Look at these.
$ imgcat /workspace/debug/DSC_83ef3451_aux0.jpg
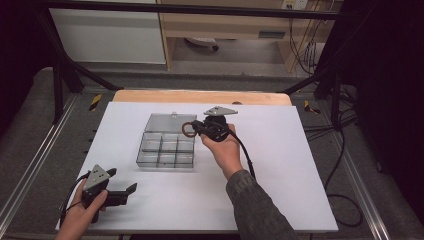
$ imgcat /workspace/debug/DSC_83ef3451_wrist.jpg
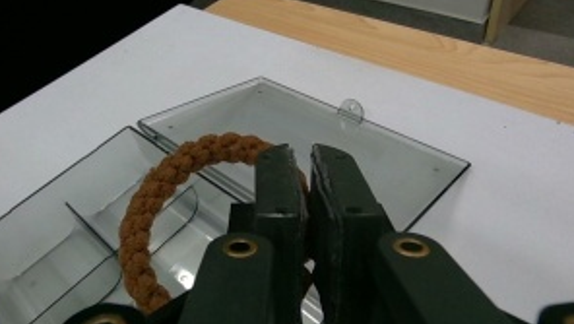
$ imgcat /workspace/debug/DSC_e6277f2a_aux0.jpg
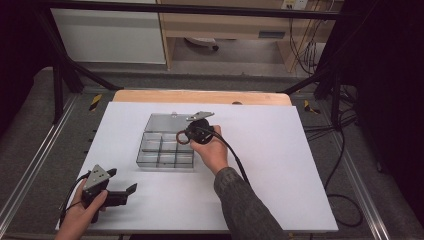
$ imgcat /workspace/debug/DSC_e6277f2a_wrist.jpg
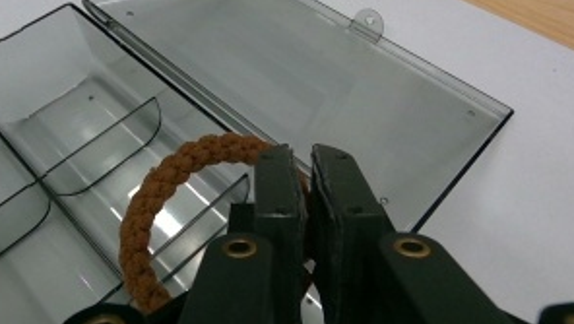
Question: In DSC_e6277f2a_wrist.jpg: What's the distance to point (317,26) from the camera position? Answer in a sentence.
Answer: The z-distance from the camera to point (317,26) is 24.9 cm.

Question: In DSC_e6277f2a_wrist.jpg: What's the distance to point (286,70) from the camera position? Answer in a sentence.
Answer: Point (286,70) lies at roughly 22.9 cm from the camera.

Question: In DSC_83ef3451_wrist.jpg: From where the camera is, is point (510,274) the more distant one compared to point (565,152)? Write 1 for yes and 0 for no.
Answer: 0

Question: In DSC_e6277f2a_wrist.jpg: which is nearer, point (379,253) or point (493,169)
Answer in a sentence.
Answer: Between point (379,253) and point (493,169), the one more in the foreground is point (379,253).

